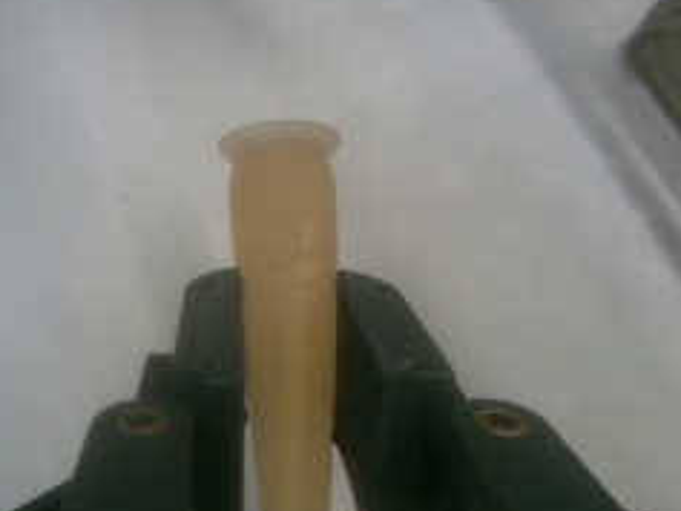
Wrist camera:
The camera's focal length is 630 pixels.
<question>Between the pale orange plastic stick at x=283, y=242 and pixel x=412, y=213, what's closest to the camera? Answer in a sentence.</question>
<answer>Between pixel x=412, y=213 and the pale orange plastic stick at x=283, y=242, the nearer to the camera turns out to be the pale orange plastic stick at x=283, y=242.</answer>
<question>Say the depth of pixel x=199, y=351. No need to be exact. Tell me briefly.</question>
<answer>Along the camera's viewing axis, pixel x=199, y=351 is 7 centimeters out.</answer>
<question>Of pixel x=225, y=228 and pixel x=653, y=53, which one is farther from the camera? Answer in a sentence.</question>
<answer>Of the pair pixel x=653, y=53 and pixel x=225, y=228, the one farther out is pixel x=653, y=53.</answer>
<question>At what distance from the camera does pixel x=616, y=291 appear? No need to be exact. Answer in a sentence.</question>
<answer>Seen from the camera, pixel x=616, y=291 lies at a depth of 17 centimeters.</answer>
